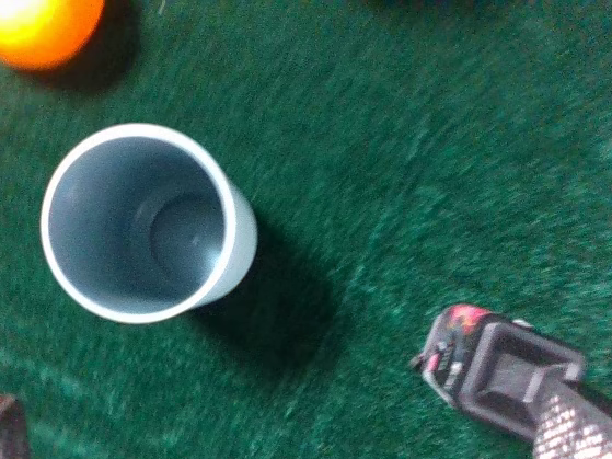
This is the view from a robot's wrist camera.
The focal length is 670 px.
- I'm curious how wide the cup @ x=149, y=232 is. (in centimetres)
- Approximately 7.3 centimeters.
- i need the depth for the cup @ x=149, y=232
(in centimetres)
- Approximately 34.8 centimeters.
